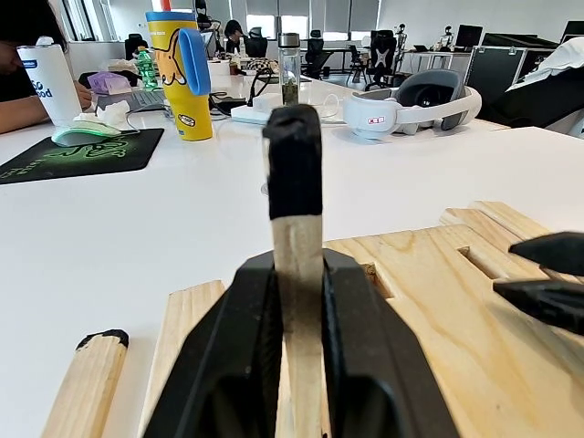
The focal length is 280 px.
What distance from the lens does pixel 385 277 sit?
189 mm

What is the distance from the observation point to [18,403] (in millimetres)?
146

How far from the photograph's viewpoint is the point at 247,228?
0.289 metres

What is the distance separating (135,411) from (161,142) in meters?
0.544

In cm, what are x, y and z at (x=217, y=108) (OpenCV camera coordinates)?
(-22.8, -37.2, 78.5)

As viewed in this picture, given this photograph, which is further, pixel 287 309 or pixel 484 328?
pixel 484 328

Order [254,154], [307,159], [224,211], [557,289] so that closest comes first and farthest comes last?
[307,159] < [557,289] < [224,211] < [254,154]

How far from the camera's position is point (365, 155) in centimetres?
47.8

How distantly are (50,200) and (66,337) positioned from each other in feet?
0.850

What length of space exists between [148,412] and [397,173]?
0.395 metres

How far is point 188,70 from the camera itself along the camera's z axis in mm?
488

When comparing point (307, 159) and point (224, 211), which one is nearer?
point (307, 159)

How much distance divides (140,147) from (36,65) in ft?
1.203

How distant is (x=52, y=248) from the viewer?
10.42 inches

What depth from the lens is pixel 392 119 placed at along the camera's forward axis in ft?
1.706

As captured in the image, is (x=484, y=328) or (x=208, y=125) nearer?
(x=484, y=328)

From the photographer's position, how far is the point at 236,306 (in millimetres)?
66

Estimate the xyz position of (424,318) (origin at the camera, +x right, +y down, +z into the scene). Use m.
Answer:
(0.074, 0.046, 0.162)

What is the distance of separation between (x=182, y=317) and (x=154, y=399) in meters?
0.047

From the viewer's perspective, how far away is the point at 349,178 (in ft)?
1.302

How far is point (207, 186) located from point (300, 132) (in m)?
0.346

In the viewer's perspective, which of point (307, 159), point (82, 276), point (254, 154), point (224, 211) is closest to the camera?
point (307, 159)

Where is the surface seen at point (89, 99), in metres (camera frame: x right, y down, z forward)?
(-0.628, -0.423, 0.834)
